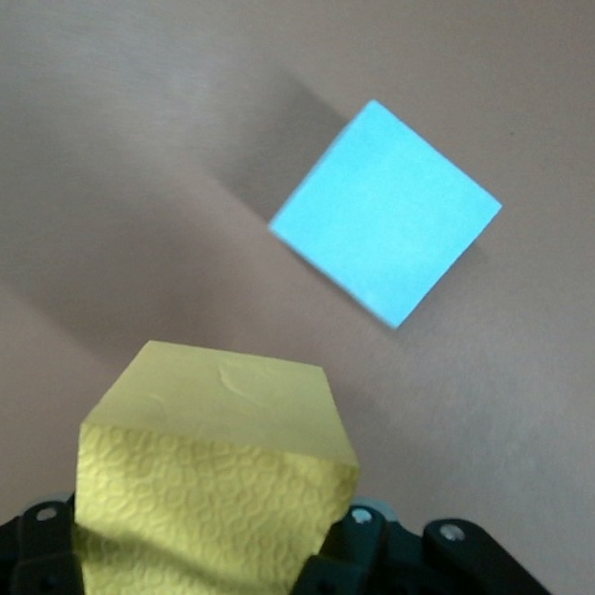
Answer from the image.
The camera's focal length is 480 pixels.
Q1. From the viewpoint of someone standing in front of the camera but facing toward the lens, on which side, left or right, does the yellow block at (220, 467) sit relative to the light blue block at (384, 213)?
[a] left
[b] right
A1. [b]

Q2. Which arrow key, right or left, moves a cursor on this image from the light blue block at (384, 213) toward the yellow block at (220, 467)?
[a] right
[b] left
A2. [b]

